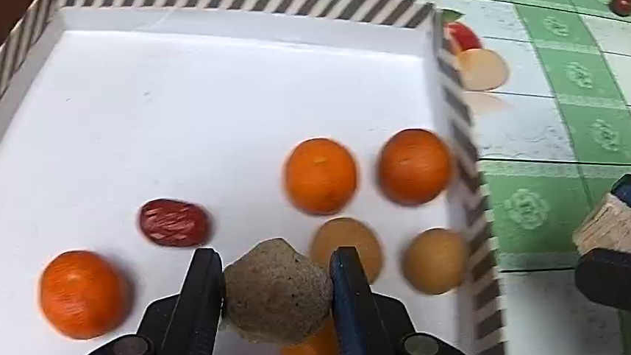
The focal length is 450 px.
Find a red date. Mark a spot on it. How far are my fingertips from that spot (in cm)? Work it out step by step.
Where the fingertips would meet: pixel (273, 261), depth ≈ 13.1 cm
Red date: pixel (179, 224), depth ≈ 16.8 cm
Forward = object depth − fingertip depth = 16.8 − 13.1 = 3.7 cm
Right of the fingertips ≈ -3.6 cm
Down from the fingertips ≈ -0.4 cm
Distance = √(forward² + right² + down²) = √(3.7² + (-3.6)² + (-0.4)²) = 5.2 cm
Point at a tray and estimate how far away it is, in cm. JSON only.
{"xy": [126, 94], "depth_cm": 22.7}
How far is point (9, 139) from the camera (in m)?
0.206
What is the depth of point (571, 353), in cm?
14.2
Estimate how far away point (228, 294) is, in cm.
10.8
